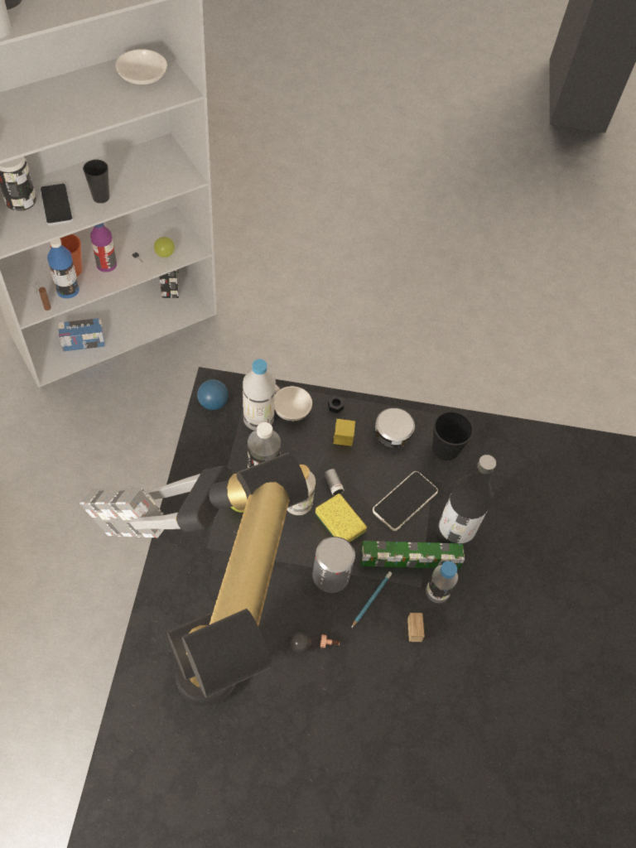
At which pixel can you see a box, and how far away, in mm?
(121,510), 1585 mm

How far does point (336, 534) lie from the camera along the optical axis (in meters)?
1.745

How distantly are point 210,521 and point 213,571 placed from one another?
26.1 cm

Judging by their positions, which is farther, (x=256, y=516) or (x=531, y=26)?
(x=531, y=26)

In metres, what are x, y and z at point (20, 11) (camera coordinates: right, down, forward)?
(-0.661, -0.917, 1.924)

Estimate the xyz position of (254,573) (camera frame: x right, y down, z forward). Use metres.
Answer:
(-0.090, 0.213, 1.236)

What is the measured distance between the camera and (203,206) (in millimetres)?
2638

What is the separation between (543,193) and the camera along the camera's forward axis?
11.372 feet

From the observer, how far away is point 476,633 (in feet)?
5.514

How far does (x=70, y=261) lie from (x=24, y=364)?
49.5cm

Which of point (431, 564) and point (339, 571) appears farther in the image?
point (431, 564)

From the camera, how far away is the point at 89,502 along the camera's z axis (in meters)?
1.635

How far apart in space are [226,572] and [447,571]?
0.529 meters

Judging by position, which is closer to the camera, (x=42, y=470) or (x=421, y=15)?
(x=42, y=470)

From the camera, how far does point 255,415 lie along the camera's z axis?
184.1 centimetres

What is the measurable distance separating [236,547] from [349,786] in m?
0.535

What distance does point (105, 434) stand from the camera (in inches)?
107.49

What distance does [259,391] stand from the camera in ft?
5.815
